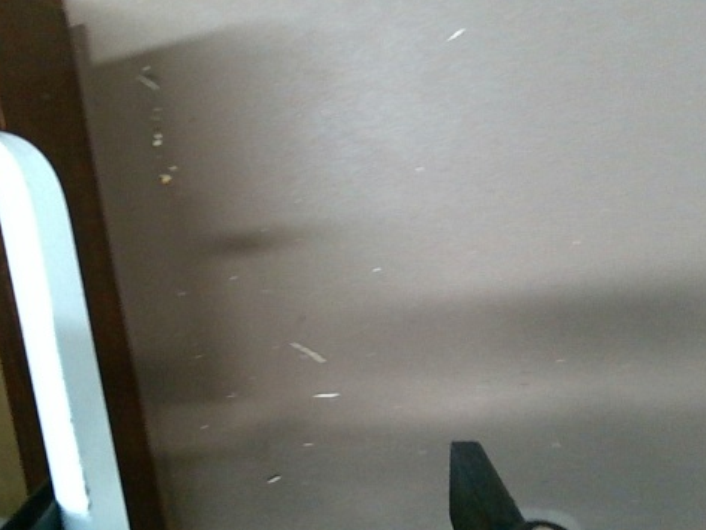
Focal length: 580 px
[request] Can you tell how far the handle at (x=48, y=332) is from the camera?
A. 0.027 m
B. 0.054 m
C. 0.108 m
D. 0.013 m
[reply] C
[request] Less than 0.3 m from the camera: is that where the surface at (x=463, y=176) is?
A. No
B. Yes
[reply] B
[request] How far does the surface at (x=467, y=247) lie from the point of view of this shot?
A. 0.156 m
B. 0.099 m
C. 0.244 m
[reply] C
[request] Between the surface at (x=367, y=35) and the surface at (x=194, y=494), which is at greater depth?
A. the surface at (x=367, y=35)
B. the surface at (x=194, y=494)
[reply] B
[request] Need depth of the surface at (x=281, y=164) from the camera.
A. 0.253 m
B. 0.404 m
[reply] A
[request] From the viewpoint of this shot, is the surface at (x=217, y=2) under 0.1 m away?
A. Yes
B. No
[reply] B
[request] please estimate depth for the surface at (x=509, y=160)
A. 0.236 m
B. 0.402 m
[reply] A
